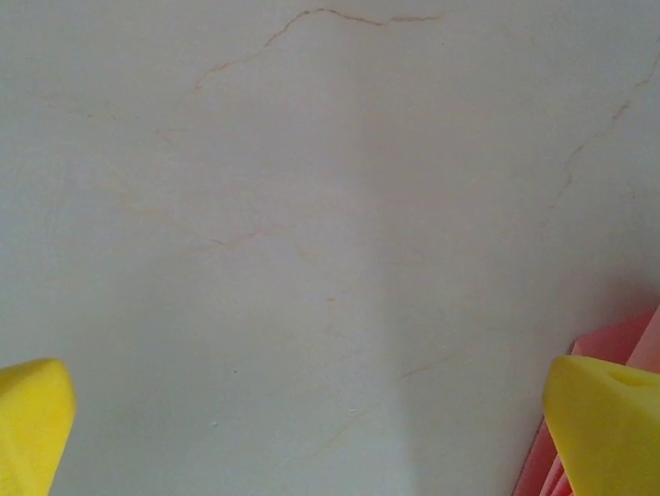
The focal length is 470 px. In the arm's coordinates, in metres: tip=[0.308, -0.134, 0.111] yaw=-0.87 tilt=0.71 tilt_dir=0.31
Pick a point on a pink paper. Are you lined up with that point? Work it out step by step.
Pink paper: at (641, 328)
Where the gripper would land if lowered straight down: (229, 343)
Error right in the image ≈ 0.210 m
Error up in the image ≈ -0.001 m
Image right, in the arm's axes = (cos(yaw), sin(yaw)) = (cos(-0.87), sin(-0.87)) = (0.645, -0.764)
Image up, in the arm's axes = (-sin(yaw), cos(yaw)) = (0.764, 0.645)
Move = error right × image right + error up × image up = 0.210 × (0.645, -0.764) + (-0.001) × (0.764, 0.645) = (0.135, -0.161) m
New position = tip + move = (0.308, -0.134) + (0.135, -0.161) = (0.443, -0.295) m
Distance to move = √(0.135² + (-0.161)²) = 0.210 m
Lined up (within 0.02 m)? 0.210 ≥ 0.02, so no
